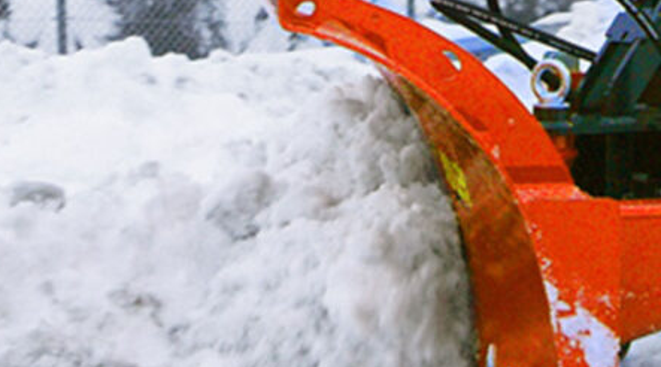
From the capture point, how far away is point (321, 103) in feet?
13.7

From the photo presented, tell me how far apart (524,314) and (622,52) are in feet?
1.96

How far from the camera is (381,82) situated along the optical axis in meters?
3.88

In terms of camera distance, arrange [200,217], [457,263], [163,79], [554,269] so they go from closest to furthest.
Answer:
[554,269], [457,263], [200,217], [163,79]

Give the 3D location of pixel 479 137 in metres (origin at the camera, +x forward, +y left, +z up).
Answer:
(3.12, -0.29, 0.09)

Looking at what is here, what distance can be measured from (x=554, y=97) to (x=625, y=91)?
6.4 inches

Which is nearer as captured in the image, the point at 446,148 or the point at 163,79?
the point at 446,148

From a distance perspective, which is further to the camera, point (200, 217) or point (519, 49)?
point (200, 217)

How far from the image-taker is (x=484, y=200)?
3508 mm

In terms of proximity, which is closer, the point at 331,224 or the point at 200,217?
the point at 331,224

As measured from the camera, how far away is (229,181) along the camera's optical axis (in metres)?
4.80

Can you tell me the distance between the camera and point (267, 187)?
4778 millimetres

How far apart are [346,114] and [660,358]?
141 cm

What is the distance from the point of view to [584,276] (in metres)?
3.11

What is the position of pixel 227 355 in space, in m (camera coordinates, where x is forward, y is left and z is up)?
(4.27, 0.27, -0.45)

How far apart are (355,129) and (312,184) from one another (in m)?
0.22

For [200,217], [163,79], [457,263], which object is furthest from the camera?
[163,79]

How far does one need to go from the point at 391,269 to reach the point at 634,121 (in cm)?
69

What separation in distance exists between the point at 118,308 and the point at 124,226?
35 cm

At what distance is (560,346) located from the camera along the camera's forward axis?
3.10m

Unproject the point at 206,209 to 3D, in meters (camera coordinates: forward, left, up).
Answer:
(4.80, 0.36, -0.08)

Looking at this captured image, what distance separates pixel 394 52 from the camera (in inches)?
125

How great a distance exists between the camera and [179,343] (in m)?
4.50
